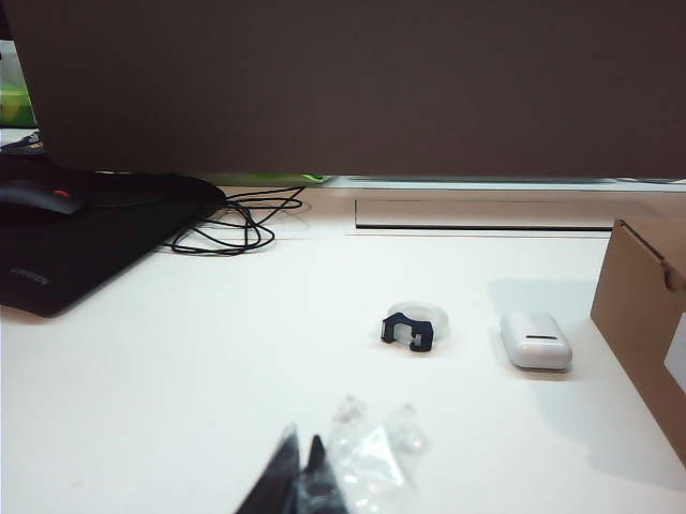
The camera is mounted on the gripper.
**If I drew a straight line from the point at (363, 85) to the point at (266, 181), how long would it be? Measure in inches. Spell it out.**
Eight inches

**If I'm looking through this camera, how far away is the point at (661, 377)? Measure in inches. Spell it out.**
Twelve inches

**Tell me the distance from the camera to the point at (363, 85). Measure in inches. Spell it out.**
Twenty-four inches

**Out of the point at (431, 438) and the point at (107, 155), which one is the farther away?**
The point at (107, 155)

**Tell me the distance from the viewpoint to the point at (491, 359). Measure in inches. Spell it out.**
Fourteen inches

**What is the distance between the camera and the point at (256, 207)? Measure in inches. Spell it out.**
Twenty-five inches

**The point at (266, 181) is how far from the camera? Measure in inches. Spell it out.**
Twenty-seven inches

